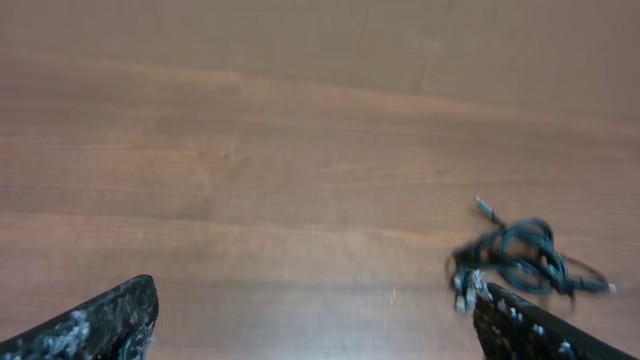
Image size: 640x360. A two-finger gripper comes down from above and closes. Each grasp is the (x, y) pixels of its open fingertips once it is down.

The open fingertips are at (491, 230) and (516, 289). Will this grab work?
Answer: Yes

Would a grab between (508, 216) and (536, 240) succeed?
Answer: No

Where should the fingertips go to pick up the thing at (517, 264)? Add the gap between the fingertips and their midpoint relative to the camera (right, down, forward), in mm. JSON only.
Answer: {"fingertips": [[493, 227], [532, 293]], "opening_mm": 90, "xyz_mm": [224, 92, 381]}

